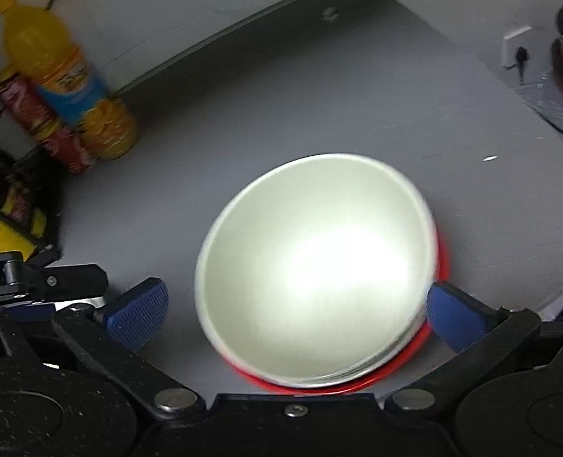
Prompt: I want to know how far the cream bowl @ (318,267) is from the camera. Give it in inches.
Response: That's 11.8 in.

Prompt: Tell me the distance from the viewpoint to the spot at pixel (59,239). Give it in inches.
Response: 19.7 in, roughly.

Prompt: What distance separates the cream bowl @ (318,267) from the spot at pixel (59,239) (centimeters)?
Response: It's about 38.9 cm.

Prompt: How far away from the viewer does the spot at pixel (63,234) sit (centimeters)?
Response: That's 50.3 cm.

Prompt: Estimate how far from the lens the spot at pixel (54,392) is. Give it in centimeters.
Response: 5.6 cm.

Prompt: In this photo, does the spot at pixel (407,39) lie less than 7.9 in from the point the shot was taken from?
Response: no

